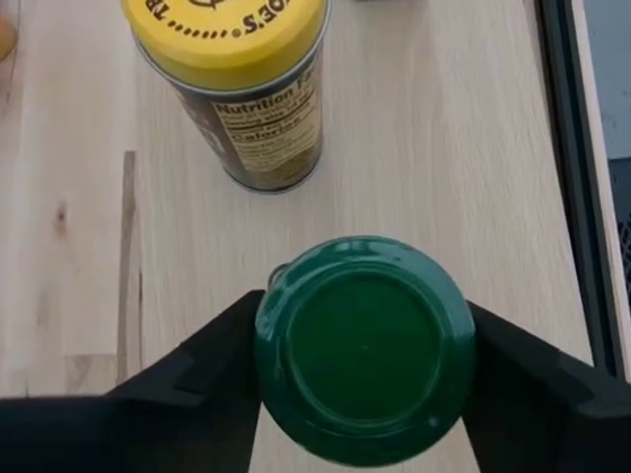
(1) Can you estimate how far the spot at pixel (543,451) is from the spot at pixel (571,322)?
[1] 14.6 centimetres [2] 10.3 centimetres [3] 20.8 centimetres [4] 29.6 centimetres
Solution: [1]
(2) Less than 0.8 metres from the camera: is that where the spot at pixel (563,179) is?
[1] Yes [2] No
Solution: [1]
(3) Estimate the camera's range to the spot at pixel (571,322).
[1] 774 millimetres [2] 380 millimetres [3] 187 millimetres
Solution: [3]
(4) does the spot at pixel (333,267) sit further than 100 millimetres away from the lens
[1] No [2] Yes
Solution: [1]
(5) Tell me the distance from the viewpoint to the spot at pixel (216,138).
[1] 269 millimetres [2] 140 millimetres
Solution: [2]
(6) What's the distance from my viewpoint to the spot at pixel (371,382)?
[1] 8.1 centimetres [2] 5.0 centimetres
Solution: [1]
